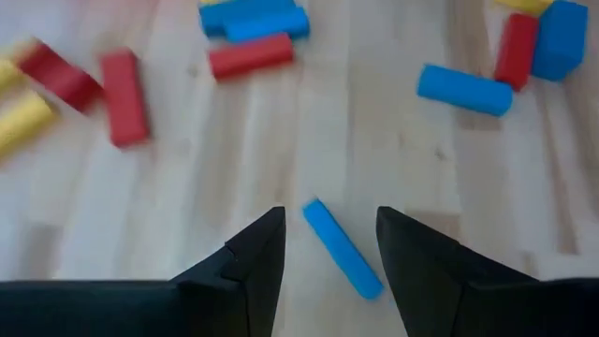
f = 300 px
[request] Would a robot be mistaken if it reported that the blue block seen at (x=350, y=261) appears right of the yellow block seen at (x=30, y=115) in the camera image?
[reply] No.
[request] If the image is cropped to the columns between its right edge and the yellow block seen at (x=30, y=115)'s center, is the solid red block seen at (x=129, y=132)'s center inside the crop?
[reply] Yes.
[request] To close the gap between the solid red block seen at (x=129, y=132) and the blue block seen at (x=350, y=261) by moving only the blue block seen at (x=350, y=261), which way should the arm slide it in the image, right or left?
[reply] Left.
